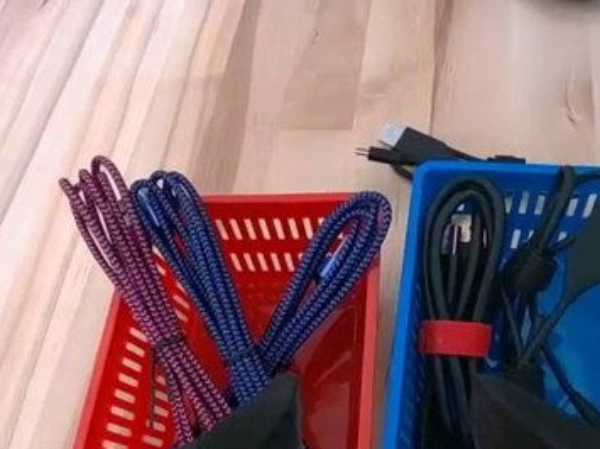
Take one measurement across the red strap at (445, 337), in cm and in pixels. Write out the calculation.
Actual size ≈ 2.7 cm
Opposite edges: (421, 336), (489, 341)
Apparent size = √((489 - 421)² + (341 - 336)²) = 68 px
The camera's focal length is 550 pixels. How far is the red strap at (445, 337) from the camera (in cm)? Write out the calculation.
Depth = focal length · actual size / apparent size = 550 · 2.7 / 68 = 21.8 cm
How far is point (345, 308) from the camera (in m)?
0.276
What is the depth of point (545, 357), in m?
0.239
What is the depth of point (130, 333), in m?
0.239
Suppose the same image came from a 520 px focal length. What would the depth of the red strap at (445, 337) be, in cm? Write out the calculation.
Depth = focal length · actual size / apparent size = 520 · 2.7 / 68 = 20.6 cm
